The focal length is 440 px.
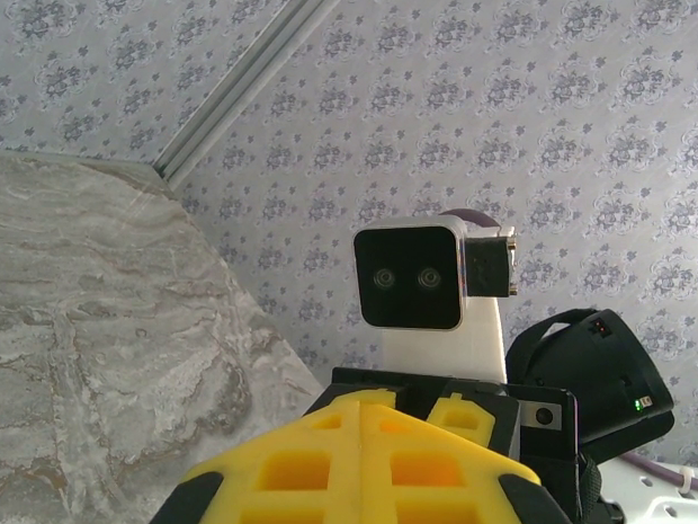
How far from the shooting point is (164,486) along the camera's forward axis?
403 mm

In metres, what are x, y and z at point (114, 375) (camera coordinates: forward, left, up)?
(0.438, 0.234, -0.113)

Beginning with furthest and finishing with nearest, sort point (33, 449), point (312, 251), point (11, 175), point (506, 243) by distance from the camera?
point (312, 251)
point (11, 175)
point (33, 449)
point (506, 243)

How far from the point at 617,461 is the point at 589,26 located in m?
0.554

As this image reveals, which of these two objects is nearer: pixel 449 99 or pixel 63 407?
pixel 63 407

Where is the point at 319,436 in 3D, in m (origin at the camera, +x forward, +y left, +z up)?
(0.074, 0.005, -0.029)

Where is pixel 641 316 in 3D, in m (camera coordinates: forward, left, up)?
(0.598, -0.402, -0.074)

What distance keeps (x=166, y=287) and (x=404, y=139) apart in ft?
1.333

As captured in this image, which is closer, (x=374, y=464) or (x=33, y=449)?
(x=374, y=464)

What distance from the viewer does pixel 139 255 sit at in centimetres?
57.9

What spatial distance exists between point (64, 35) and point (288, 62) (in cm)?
33.1

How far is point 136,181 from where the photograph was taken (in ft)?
2.239

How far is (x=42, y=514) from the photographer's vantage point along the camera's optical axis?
32.2cm

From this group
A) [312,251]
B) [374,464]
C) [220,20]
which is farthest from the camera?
[312,251]

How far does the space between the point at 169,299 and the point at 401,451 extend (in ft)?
1.816

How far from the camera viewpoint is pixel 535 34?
60.2 cm

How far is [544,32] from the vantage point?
598mm

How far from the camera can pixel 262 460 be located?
2.69 inches

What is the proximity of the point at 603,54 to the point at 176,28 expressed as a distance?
565 millimetres

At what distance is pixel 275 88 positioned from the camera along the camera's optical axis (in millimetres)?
735

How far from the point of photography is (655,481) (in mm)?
273

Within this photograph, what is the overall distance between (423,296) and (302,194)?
23.61 inches

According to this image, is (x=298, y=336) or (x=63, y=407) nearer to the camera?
(x=63, y=407)
